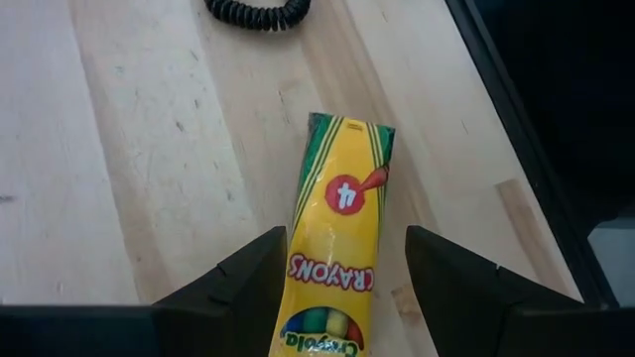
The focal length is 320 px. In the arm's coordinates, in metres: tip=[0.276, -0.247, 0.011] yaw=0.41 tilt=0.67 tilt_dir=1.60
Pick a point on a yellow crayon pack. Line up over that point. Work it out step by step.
Yellow crayon pack: at (337, 238)
Going straight down, the gripper lands at: (346, 238)
Offset right in the image ≈ -0.003 m
Offset up in the image ≈ 0.000 m
Image right, in the arm's axes = (cos(yaw), sin(yaw)) = (cos(0.41), sin(0.41)) = (0.917, 0.399)
Image up, in the arm's axes = (-sin(yaw), cos(yaw)) = (-0.399, 0.917)
Move = offset right × image right + offset up × image up = -0.003 × (0.917, 0.399) + 0.000 × (-0.399, 0.917) = (-0.003, -0.001) m
Goal = tip + move = (0.276, -0.247) + (-0.003, -0.001) = (0.273, -0.248) m
Length of the move = √((-0.003)² + (-0.001)²) = 0.003 m
Lined up before moving (within 0.02 m)? 0.003 < 0.02, so yes
